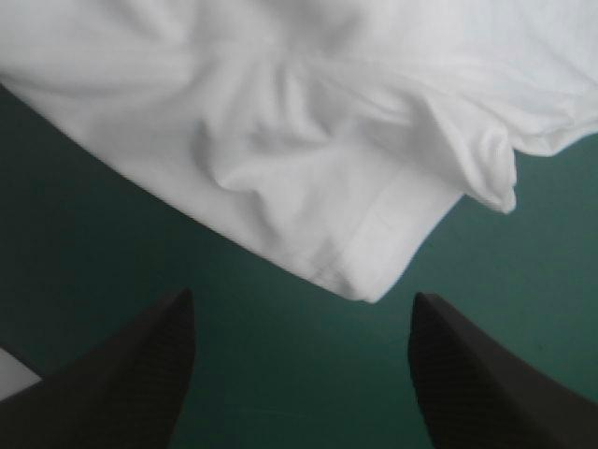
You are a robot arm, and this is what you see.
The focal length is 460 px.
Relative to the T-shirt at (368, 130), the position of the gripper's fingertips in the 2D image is lower.
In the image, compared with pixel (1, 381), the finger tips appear higher.
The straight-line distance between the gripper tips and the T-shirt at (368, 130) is 3.8 inches.
